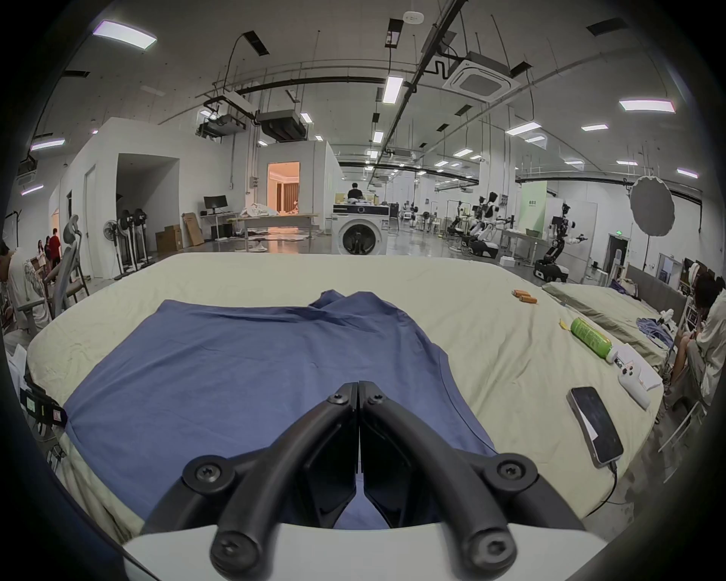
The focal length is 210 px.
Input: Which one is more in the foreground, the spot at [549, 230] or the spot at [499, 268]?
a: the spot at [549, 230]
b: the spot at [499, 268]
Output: b
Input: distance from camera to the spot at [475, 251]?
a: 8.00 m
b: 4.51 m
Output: b
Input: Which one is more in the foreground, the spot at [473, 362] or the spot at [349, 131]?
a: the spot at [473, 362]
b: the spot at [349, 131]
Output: a
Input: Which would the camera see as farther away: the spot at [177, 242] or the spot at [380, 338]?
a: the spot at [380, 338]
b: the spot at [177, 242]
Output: b
